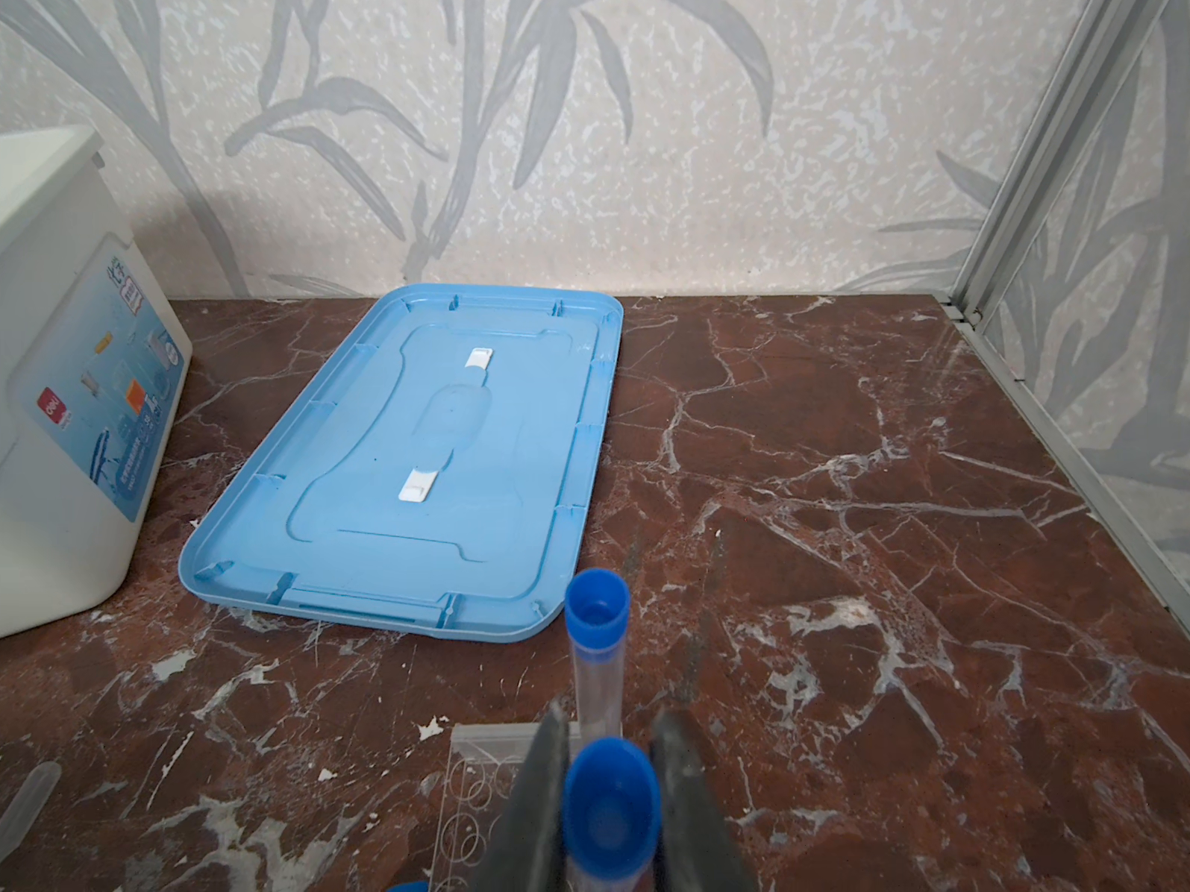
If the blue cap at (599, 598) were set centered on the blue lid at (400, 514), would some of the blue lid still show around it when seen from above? yes
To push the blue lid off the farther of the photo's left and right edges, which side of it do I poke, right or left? left
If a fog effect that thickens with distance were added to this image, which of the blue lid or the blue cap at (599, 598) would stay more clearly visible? the blue cap
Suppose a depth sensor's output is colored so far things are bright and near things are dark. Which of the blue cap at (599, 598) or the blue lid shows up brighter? the blue lid
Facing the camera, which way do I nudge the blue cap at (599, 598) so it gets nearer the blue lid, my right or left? right
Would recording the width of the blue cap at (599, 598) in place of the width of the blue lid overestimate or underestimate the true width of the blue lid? underestimate
